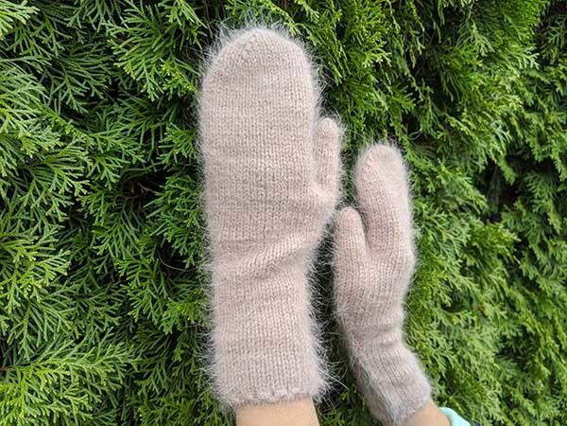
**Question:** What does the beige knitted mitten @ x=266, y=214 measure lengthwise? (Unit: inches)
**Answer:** about 11.2in

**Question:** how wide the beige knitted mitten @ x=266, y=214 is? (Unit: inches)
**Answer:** about 3.8in

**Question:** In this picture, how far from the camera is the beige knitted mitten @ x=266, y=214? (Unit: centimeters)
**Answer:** about 65.7cm

